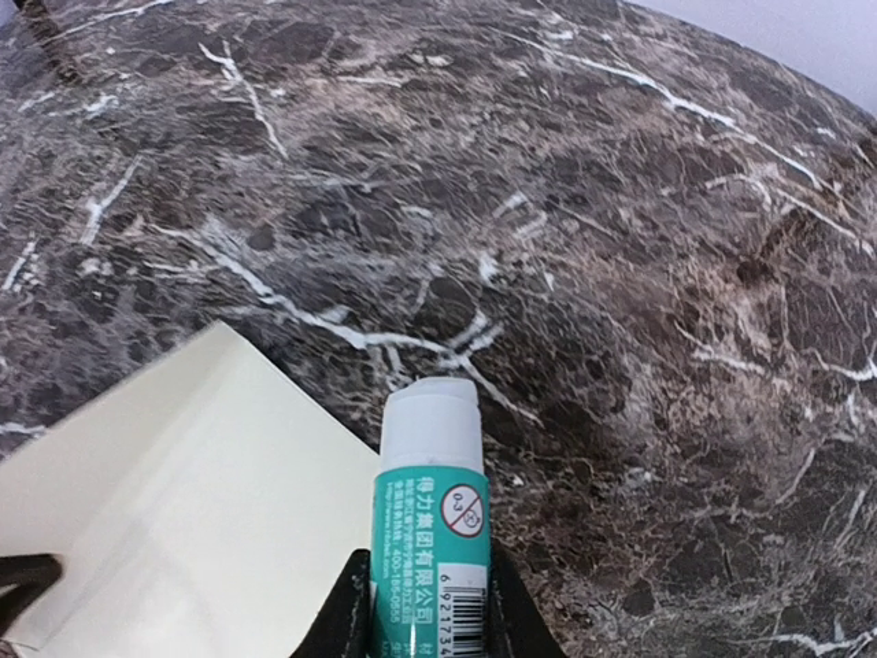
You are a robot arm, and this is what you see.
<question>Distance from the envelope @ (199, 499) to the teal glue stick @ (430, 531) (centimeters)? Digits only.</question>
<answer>14.9</answer>
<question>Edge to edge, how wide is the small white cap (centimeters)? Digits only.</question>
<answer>2.0</answer>
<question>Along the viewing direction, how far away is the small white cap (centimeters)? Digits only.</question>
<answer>9.1</answer>
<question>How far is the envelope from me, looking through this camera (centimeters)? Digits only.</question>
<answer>18.0</answer>
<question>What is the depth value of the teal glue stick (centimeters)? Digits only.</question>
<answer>7.6</answer>
